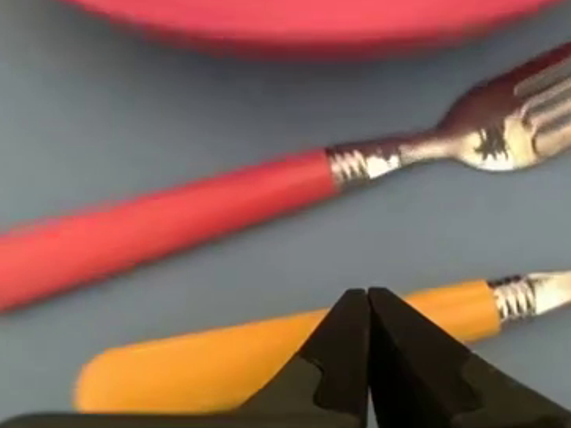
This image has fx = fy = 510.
Tell me how far it is between the orange-handled spoon at pixel (548, 290) and the fork at pixel (279, 194). Answer in cm.
=> 6.7 cm
What's the depth of point (365, 88) in this frame (cm)?
=> 14.1 cm
Is the gap between the camera and the orange-handled spoon at pixel (548, 290) smaller than 20 cm?
=> Yes
Guess how far point (318, 310) is from the lens. Answer in cm.
=> 12.0 cm
